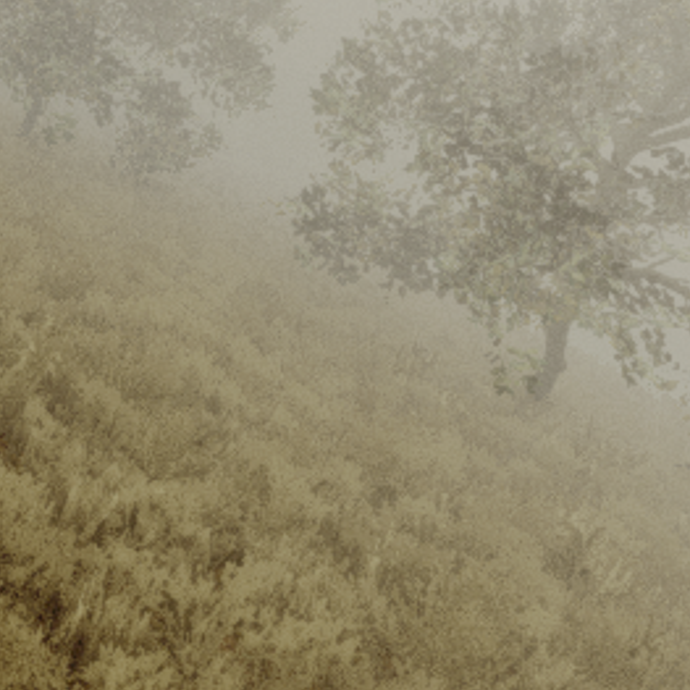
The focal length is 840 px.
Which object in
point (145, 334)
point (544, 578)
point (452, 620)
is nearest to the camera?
point (452, 620)

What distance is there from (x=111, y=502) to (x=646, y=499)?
28.7 ft

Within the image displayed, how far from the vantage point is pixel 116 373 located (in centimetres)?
750

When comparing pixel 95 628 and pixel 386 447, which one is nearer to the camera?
pixel 95 628

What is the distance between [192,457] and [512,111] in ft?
36.4

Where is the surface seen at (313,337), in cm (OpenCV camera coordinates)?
(-54, -18, 1296)

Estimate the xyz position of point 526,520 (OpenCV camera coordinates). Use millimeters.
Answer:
(1627, 1576, 9037)

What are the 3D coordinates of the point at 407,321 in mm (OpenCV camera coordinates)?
(1326, -674, 20391)

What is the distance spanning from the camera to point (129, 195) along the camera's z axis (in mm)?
17590

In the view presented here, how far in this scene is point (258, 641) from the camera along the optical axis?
4.68 metres

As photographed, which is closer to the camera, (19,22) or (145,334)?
(145,334)

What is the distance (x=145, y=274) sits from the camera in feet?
38.5

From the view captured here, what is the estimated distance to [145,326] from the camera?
30.9ft

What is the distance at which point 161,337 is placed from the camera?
889 cm

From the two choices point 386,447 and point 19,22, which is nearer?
point 386,447

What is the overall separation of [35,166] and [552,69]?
34.1 feet

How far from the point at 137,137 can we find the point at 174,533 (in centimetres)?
1658

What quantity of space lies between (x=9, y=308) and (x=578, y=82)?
46.8 ft

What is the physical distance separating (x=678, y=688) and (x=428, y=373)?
6.73m

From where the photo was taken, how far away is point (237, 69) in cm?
1926

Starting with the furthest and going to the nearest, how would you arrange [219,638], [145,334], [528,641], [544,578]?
[145,334] → [544,578] → [528,641] → [219,638]

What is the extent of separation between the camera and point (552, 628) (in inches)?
288

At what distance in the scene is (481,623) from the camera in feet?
20.0
